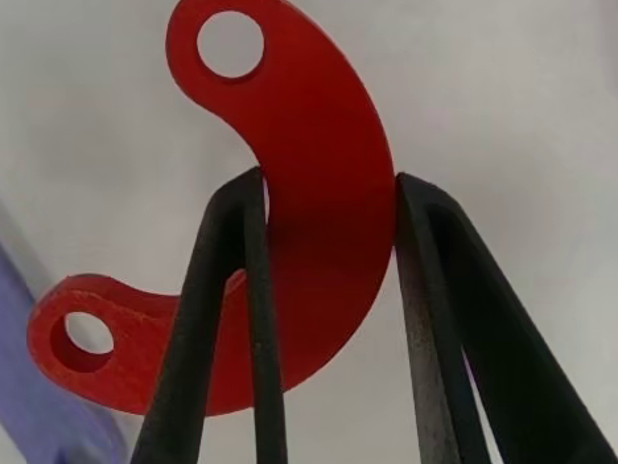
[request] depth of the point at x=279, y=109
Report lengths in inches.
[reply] The point at x=279, y=109 sits about 4.8 in away.
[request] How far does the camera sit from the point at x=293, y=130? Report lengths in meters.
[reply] Maybe 0.122 m.
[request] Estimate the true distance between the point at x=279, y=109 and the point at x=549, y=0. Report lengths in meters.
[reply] Somewhere around 0.077 m.
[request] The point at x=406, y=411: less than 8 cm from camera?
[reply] no
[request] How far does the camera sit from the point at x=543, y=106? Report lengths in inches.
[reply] 6.7 in or so.
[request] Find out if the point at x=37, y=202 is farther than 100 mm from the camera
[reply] yes
